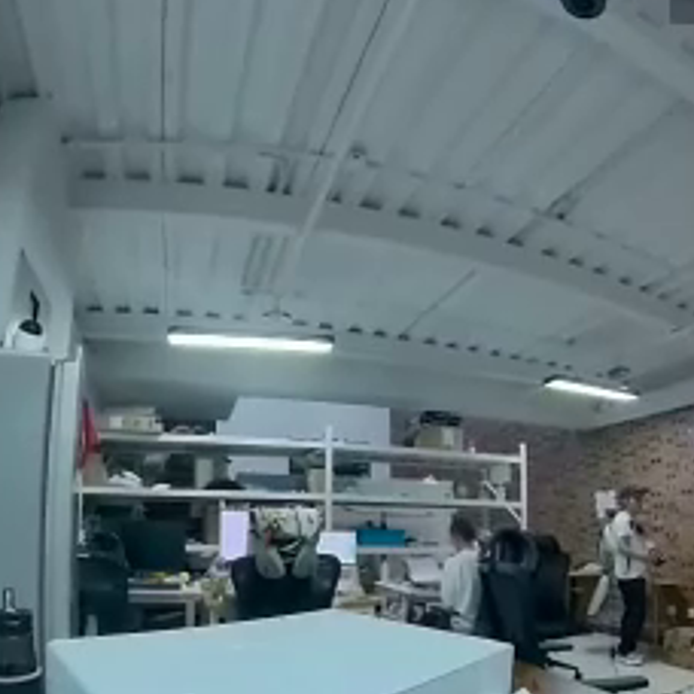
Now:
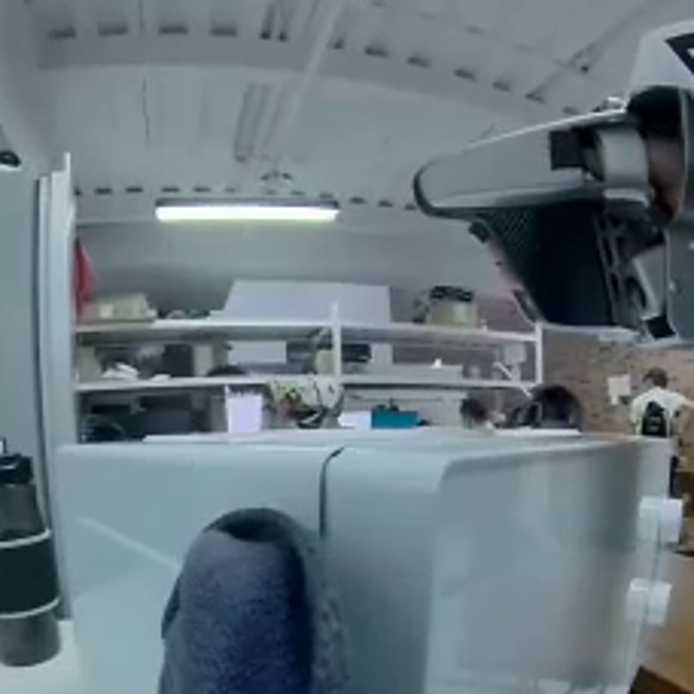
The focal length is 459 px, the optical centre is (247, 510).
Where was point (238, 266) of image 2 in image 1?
[243, 384]
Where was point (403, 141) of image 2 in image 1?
[395, 281]
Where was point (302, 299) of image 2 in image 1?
[302, 417]
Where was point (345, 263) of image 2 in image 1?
[343, 384]
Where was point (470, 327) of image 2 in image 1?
[457, 450]
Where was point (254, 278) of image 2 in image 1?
[257, 396]
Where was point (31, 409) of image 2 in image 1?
[35, 550]
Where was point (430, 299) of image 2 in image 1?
[420, 423]
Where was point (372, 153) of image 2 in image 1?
[367, 291]
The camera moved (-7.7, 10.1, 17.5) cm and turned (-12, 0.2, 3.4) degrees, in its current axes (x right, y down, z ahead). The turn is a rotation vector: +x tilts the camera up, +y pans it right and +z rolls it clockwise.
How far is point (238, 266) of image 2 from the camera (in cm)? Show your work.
Match in image 1: (243, 384)
Lens distortion: too large to triangulate
Depth by eye ≈ 352.0 cm
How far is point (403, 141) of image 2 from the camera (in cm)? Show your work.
Match in image 1: (395, 281)
Lens distortion: too large to triangulate
Depth by eye ≈ 239.4 cm
